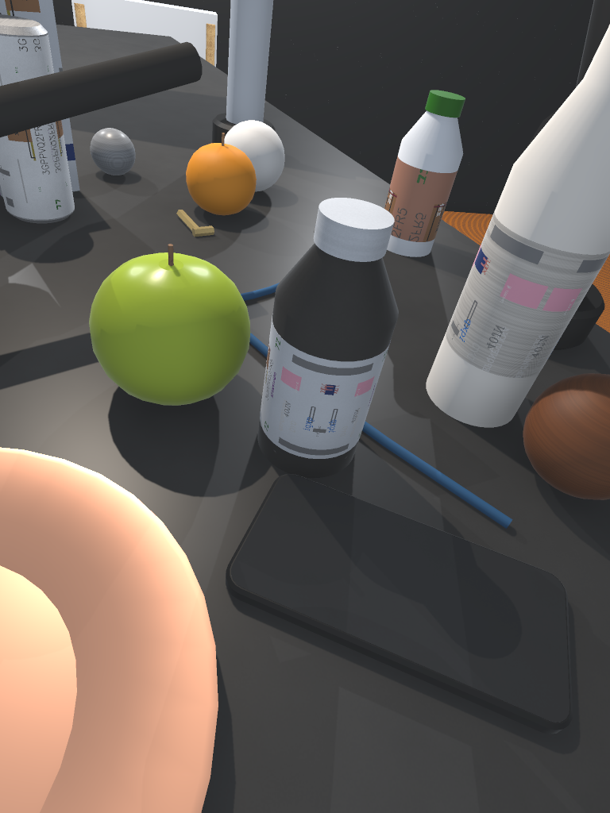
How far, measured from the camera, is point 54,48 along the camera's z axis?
40.3 centimetres

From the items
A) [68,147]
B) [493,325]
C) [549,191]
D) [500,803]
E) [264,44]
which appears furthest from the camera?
[264,44]

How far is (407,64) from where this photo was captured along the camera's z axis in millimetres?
2473

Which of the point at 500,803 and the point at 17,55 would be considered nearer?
the point at 500,803

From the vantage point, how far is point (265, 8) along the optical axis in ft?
1.756

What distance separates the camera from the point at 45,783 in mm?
152

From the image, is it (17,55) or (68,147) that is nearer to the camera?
(17,55)

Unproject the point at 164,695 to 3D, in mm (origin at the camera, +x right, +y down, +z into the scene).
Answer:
(-46, 95, 166)

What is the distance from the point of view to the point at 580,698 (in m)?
0.199

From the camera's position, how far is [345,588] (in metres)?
0.210

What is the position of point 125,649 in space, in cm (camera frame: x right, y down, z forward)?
(-6.3, 8.6, 17.8)

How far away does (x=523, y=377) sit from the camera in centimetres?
28.7

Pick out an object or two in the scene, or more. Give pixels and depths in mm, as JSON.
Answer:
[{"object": "hex key", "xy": [194, 226], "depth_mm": 445}]

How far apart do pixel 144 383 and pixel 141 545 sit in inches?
3.19

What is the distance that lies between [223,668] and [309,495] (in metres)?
0.084

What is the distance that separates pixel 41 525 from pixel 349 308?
15.3cm

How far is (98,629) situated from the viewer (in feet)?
0.603
